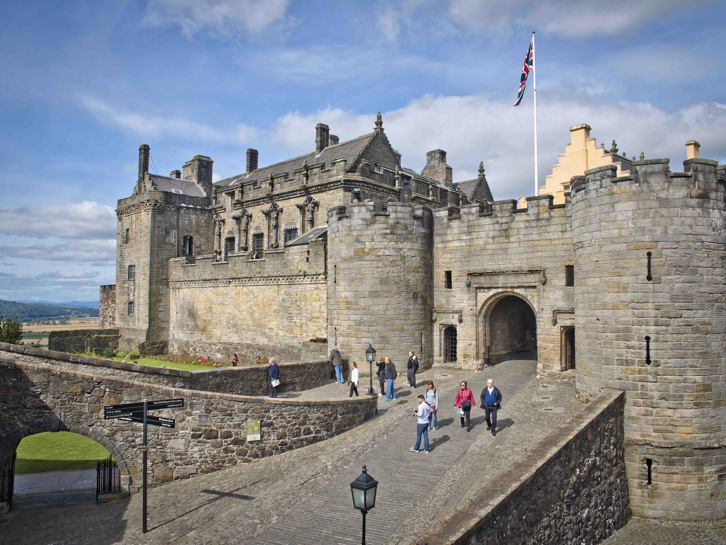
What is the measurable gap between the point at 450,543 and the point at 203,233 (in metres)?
32.1

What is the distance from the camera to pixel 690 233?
42.8ft

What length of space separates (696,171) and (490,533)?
10.5 m

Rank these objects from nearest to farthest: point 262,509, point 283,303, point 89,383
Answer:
point 262,509
point 89,383
point 283,303

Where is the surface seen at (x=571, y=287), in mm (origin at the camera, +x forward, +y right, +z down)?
(17469, 6825, 491)

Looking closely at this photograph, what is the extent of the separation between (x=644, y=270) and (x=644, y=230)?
1009 millimetres

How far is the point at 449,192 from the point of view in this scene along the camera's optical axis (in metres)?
35.0

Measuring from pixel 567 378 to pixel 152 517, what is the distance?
12.8m

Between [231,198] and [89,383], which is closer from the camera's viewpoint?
[89,383]

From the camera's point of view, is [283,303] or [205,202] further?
[205,202]

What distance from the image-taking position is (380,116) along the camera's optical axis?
30466 mm

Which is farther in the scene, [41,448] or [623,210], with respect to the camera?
[41,448]

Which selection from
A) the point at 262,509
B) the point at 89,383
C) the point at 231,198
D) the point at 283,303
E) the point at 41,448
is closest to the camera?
the point at 262,509

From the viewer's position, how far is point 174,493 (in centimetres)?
1191

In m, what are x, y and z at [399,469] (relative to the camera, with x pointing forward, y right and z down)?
(11.16, 0.76, 4.10)

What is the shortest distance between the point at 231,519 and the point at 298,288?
15.4 m

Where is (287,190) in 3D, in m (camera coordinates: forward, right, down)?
(30.67, -4.36, -4.69)

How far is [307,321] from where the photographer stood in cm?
2438

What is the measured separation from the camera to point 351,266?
20.0 meters

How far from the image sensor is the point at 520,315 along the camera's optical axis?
22.3 m

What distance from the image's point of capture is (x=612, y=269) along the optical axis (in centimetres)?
1370

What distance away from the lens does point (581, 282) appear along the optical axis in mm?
14635

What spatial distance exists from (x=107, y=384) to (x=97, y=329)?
86.3ft
